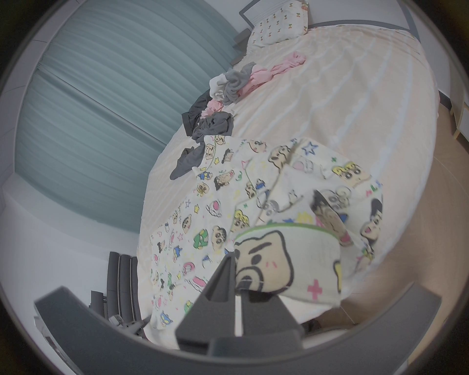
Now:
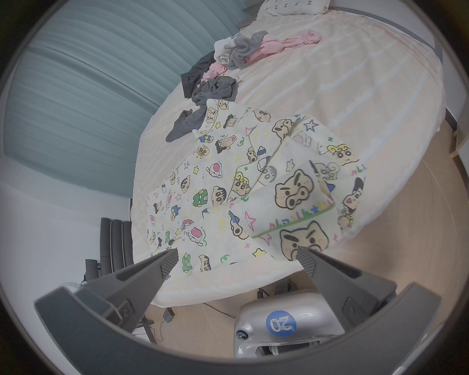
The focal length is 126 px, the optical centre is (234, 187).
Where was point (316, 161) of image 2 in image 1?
[322, 187]
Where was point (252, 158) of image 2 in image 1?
[251, 193]
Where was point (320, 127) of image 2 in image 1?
[321, 148]
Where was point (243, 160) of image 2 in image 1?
[242, 196]
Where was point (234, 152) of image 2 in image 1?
[233, 188]
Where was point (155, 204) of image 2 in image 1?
[159, 243]
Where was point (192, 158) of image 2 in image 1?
[193, 196]
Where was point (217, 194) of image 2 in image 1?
[217, 235]
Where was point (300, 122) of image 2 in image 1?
[297, 147]
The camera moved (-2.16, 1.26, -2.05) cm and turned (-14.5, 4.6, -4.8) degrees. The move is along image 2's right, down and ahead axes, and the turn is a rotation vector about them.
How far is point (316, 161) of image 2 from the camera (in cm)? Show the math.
Same point in image 1: (322, 187)
Lens distortion: too large to triangulate
Depth by eye ≈ 16.4 cm
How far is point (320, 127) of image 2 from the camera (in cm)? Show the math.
Same point in image 1: (321, 148)
Lens distortion: too large to triangulate
Depth by eye ≈ 17.3 cm
